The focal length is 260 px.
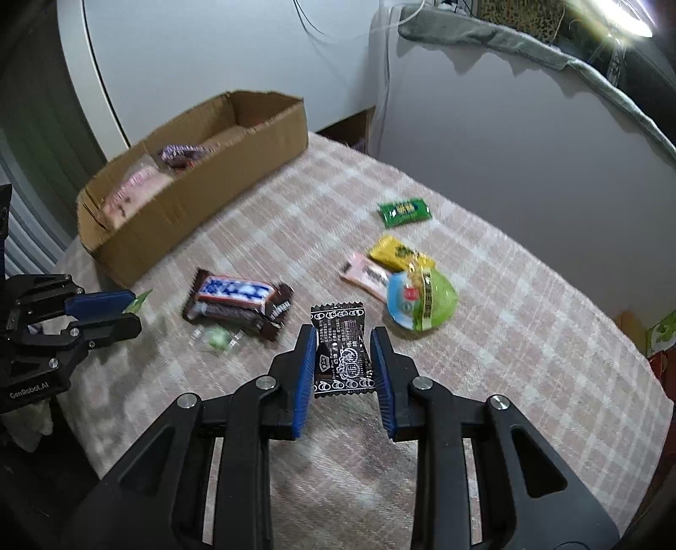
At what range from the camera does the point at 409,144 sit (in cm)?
66.7

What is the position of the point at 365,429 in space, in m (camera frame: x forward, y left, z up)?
(0.130, -0.015, -0.093)

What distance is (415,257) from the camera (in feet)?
0.605

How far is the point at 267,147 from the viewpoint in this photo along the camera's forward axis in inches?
8.83

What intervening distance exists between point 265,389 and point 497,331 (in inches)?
6.32

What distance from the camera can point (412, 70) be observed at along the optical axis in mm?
492

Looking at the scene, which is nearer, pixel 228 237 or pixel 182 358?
pixel 182 358

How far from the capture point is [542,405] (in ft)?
0.406

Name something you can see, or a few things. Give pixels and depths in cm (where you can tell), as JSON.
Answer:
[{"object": "dark green sachet", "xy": [404, 212], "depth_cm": 21.3}, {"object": "small clear-wrapped green sweet", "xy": [216, 337]}, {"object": "round green-and-blue pack", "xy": [422, 301], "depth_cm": 15.4}, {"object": "black candy wrapper", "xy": [343, 351], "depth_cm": 11.2}, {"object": "yellow packet", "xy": [397, 253], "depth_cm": 18.6}, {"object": "pink sachet", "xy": [365, 275], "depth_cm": 18.1}]

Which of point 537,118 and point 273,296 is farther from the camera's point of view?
point 537,118

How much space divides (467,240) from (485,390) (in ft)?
0.403

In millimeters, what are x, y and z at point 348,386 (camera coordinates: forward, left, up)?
(104, -4, -50)

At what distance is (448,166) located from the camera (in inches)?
24.57

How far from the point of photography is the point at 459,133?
531mm

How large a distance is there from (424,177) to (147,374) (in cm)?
77.0

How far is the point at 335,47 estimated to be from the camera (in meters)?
0.416

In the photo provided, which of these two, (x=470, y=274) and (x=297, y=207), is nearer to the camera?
(x=470, y=274)

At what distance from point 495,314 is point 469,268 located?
0.042 meters
